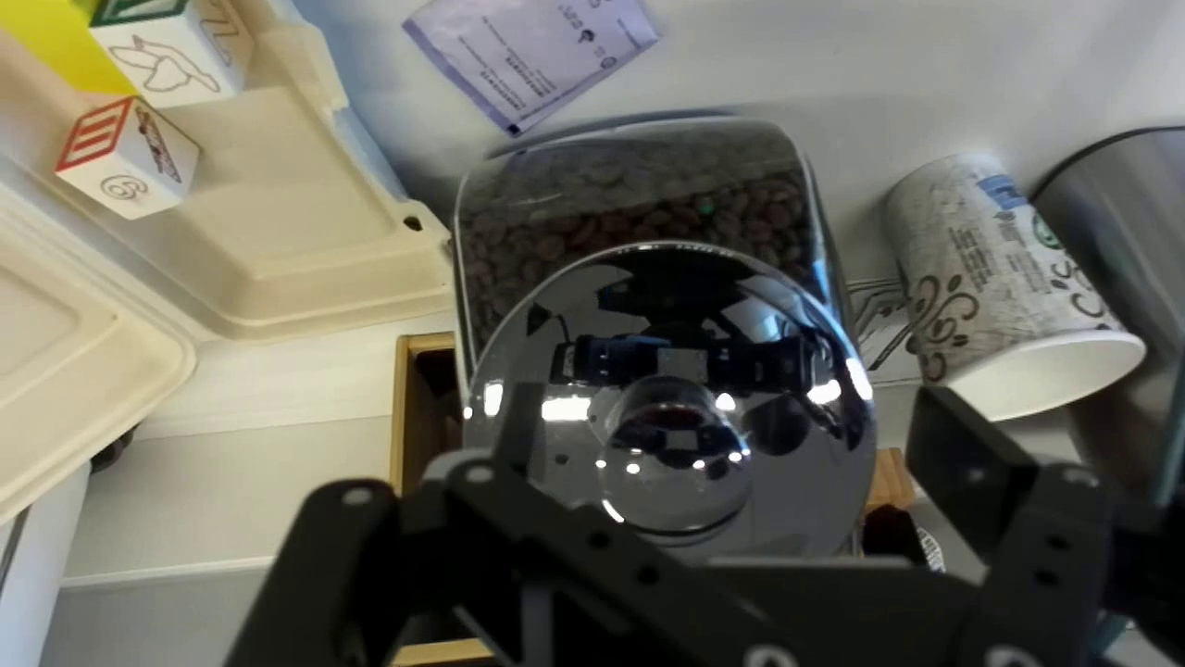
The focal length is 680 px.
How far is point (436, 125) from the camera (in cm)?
28.6
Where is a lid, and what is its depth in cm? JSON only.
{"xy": [672, 392], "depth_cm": 19.6}
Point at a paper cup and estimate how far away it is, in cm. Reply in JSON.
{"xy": [1022, 341], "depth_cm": 27.9}
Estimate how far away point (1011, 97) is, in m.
0.304
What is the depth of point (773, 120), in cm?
30.0
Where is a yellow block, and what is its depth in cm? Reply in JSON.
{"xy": [76, 56], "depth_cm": 22.7}
